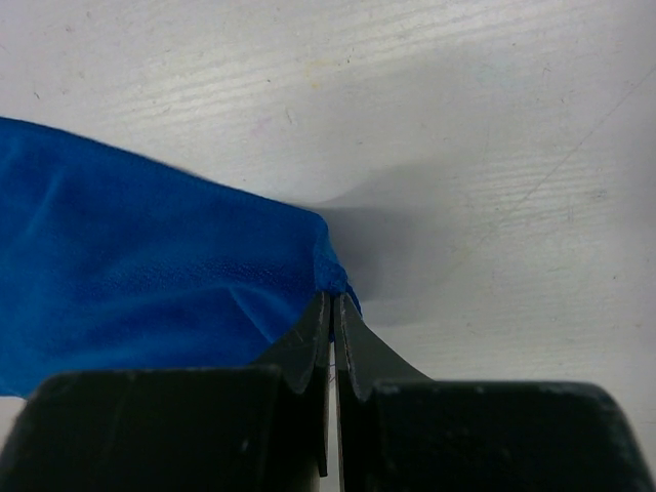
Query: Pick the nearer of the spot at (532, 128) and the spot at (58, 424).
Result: The spot at (58, 424), it seems.
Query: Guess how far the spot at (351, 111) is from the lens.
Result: It's 171 millimeters away.
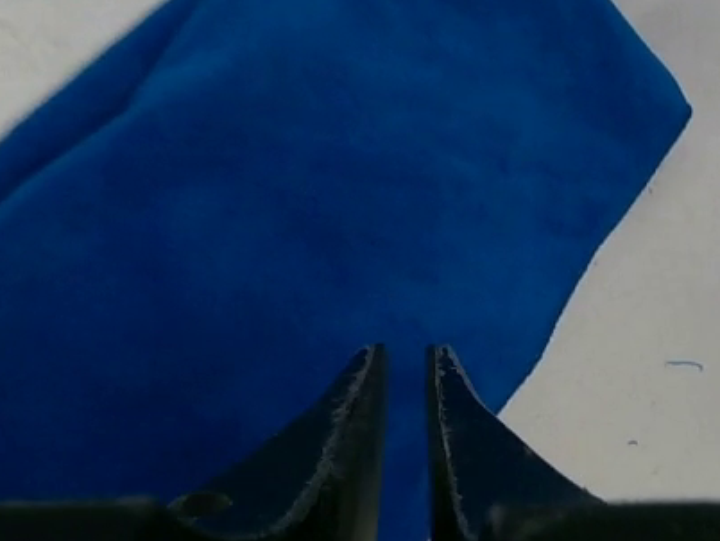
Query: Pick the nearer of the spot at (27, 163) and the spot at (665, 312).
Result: The spot at (27, 163), it seems.
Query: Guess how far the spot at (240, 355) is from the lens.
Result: It's 218 millimeters away.
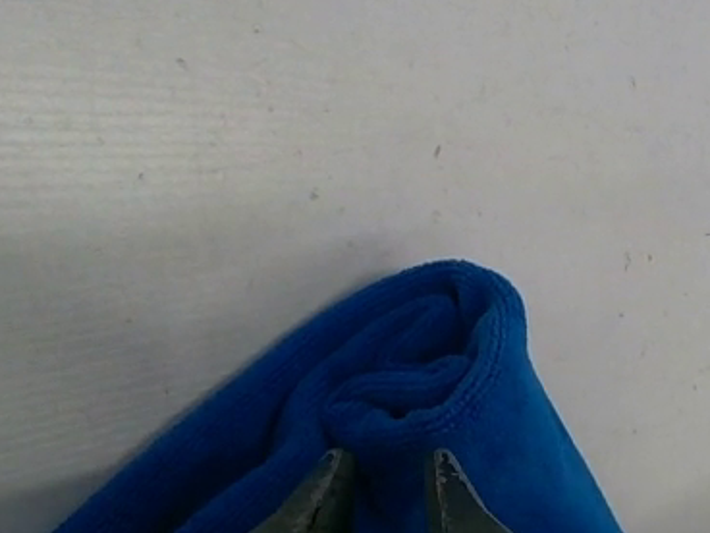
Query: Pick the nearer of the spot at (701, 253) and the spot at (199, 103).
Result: The spot at (199, 103), it seems.
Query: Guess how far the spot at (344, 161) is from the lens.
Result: It's 202 millimeters away.
